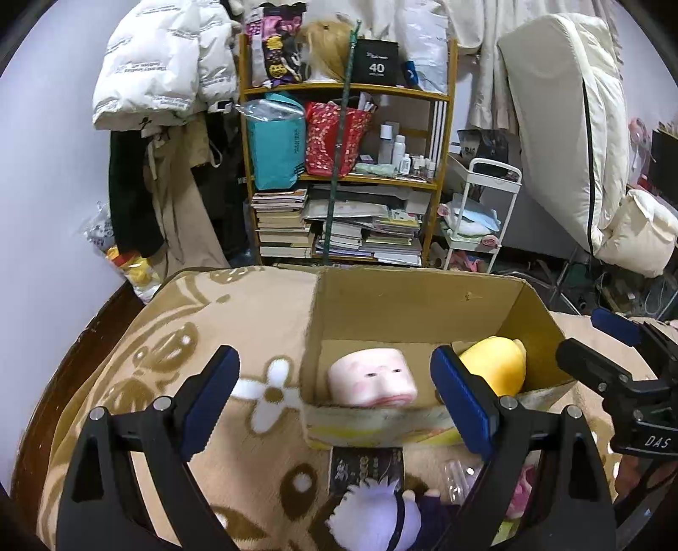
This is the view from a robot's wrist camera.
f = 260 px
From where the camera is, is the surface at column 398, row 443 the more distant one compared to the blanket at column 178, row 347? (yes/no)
No.

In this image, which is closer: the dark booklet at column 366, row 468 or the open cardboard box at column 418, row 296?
dark booklet

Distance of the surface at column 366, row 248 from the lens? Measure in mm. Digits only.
1017

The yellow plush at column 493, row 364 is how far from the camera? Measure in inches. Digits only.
8.6

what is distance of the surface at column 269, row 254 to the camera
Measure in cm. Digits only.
101.2

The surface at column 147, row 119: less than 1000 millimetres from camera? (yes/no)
Yes.

